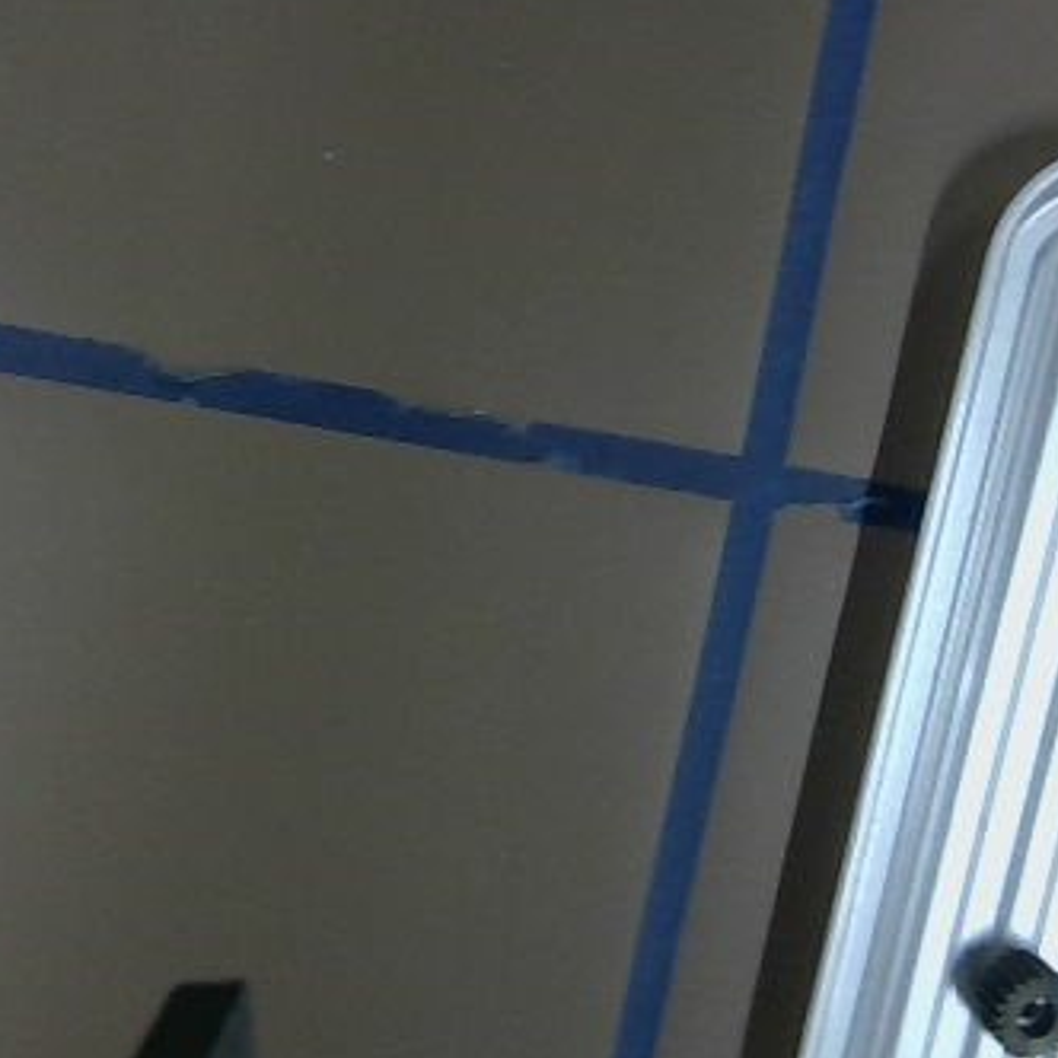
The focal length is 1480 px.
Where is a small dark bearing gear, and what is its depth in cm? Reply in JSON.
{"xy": [1027, 1008], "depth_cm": 34.5}
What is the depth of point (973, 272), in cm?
32.2
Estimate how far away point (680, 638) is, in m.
0.330
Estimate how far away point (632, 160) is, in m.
0.311
